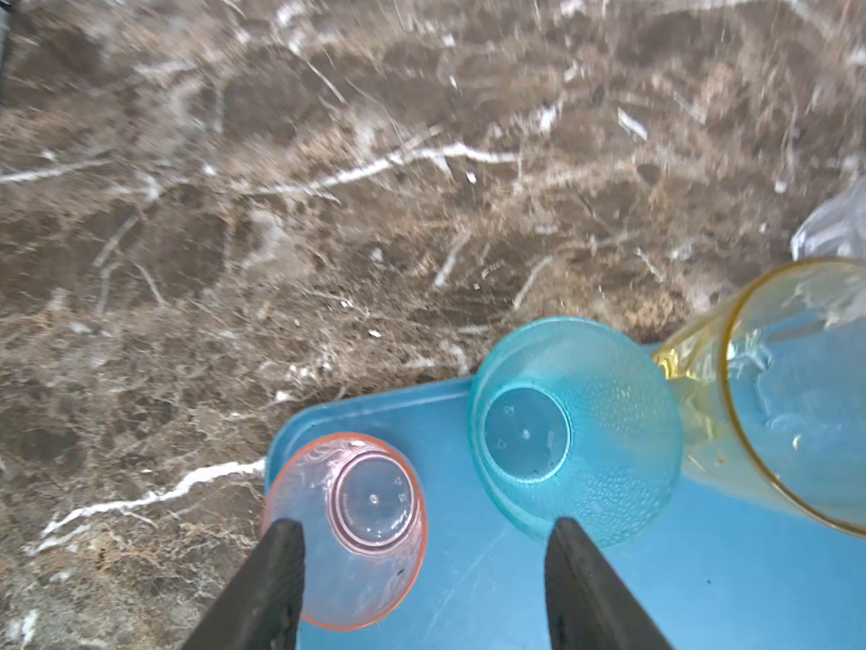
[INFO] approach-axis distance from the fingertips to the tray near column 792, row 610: 9.0 cm
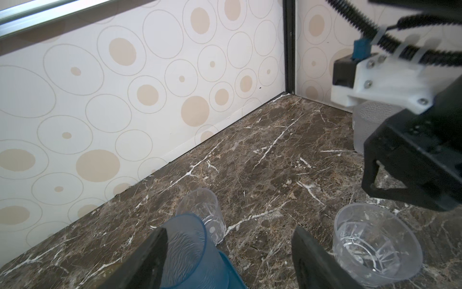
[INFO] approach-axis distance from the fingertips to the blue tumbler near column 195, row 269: 4.1 cm
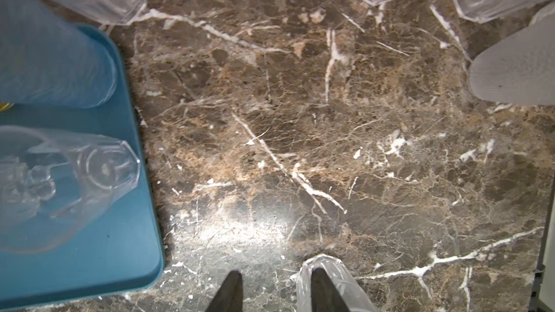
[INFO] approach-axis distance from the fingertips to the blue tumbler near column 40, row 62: 9.3 cm
